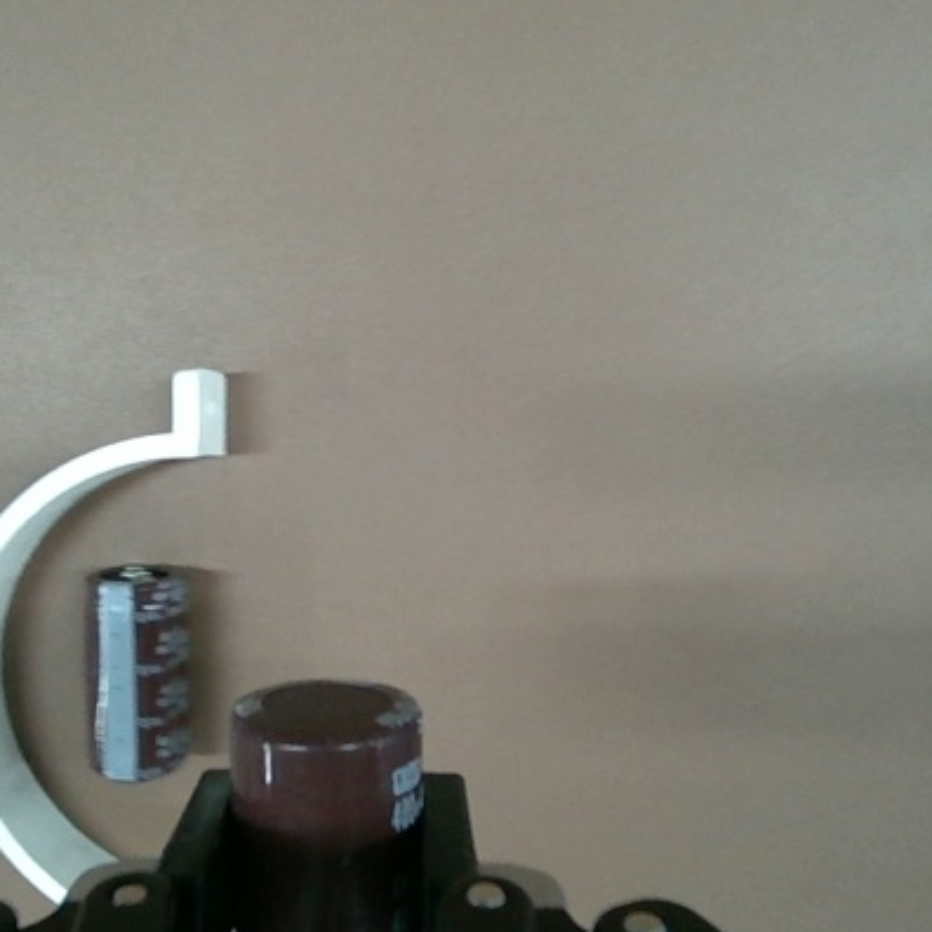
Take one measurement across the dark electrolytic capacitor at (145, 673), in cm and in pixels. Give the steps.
True size: about 2.7 cm
Edges: (95, 673), (187, 673)
Apparent size = 187 - 95 = 92 px
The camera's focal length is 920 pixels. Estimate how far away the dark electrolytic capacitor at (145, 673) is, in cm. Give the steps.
Depth = focal length * true size / apparent size = 920 * 2.7 / 92 = 27.0 cm
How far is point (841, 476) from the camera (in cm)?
26.7
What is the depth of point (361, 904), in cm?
13.3
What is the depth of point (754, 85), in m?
0.25
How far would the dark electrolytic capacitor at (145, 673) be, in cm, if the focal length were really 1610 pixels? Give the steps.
Depth = focal length * true size / apparent size = 1610 * 2.7 / 92 = 47.2 cm
